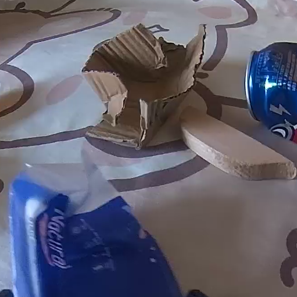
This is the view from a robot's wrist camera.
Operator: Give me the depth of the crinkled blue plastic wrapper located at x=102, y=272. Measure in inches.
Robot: 5 inches, roughly.
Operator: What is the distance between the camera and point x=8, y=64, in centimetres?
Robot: Point x=8, y=64 sits about 38 centimetres away.
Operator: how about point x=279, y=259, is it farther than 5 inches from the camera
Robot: Yes.
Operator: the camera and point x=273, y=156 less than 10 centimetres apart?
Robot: No.
